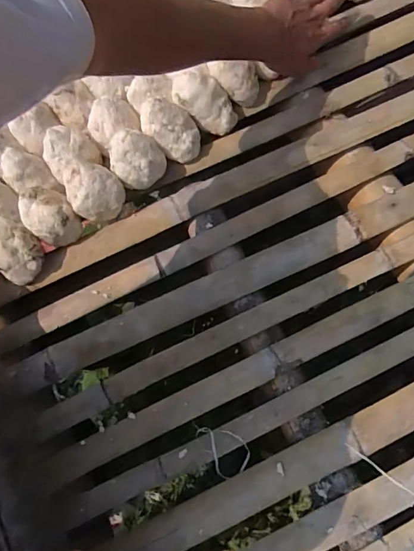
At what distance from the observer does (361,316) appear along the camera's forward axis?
0.56m

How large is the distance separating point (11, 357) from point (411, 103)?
66.3cm

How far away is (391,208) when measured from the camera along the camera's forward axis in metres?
0.61

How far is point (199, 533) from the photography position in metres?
0.50

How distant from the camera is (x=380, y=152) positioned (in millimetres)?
646

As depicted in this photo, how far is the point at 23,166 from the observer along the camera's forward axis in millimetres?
610

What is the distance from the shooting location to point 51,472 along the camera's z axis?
0.54 m

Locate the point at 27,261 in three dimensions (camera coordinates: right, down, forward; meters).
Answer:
(-0.226, -0.017, 0.589)

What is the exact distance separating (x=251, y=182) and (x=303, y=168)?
7.6 centimetres

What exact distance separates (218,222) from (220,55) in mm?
206

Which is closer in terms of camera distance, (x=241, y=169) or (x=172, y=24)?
(x=172, y=24)

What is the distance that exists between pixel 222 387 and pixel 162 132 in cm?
34.7

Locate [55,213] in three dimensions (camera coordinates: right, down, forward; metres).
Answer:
(-0.191, -0.078, 0.591)

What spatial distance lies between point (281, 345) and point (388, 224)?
0.738ft

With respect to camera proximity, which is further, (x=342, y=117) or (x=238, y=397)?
(x=342, y=117)

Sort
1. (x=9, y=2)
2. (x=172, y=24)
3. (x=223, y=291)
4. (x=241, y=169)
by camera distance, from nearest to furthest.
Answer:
1. (x=9, y=2)
2. (x=172, y=24)
3. (x=223, y=291)
4. (x=241, y=169)

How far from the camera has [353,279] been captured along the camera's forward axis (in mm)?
584

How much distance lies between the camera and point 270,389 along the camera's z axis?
1.816 ft

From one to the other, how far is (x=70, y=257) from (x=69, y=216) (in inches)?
2.17

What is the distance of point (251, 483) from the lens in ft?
1.67

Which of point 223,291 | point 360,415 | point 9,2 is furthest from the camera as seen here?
point 223,291

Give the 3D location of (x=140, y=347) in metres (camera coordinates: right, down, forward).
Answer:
(-0.084, 0.092, 0.575)

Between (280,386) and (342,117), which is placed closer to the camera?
(280,386)
